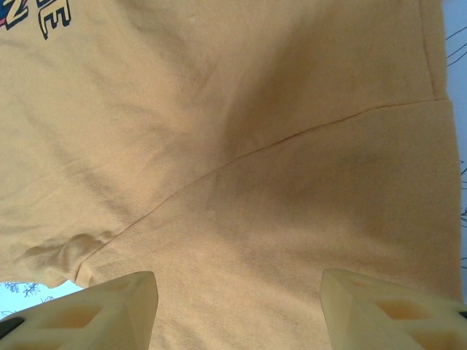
Q1. Is my end effector aligned on the t-shirt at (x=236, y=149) inside 0.05 metres? Answer yes or no.
A1. Yes.

Q2. From the wrist camera view, how far is the logo at (x=54, y=14) from the fingertips (m)? Digits only.
A2. 0.187

Q3. Need depth of the t-shirt from the camera. I need it in m. Digits only.
A3. 0.132

